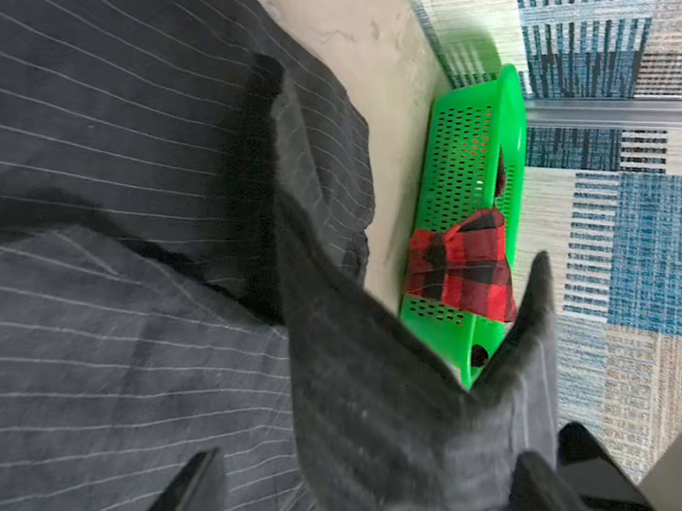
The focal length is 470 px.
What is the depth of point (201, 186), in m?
0.251
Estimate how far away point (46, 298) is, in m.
0.172
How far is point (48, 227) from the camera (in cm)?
17.4
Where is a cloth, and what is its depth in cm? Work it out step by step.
Location: (458, 271)
Endpoints: (405, 276), (508, 264)
Size in pixels = sqrt((508 - 405)**2 + (276 - 264)**2) = 104 px
Real size ~ 11.4 cm
Depth = focal length * real size / size in pixels = 470 * 11.4 / 104 = 51.5 cm
